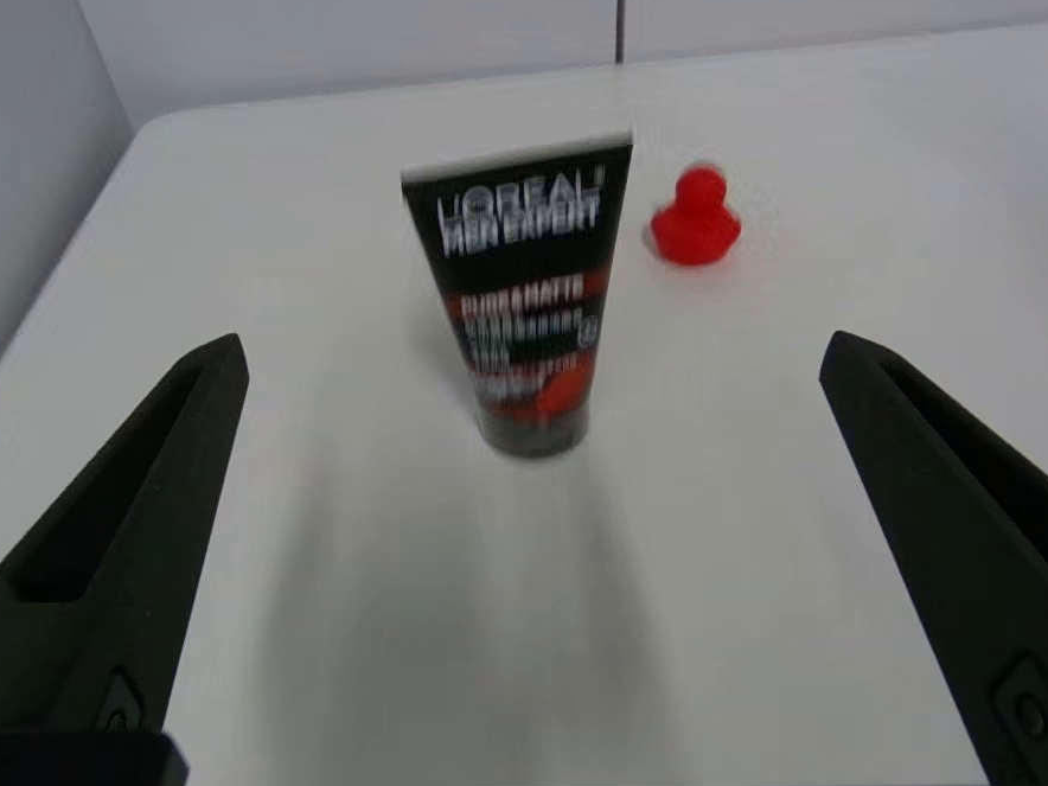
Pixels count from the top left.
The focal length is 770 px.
- Give your best guess for how wide the duck located at (696,217) is. Report lengths in centimeters. Round it.
= 4
- Identify the one closer to the camera: the duck located at (696,217) or the black tube located at (528,299).
= black tube
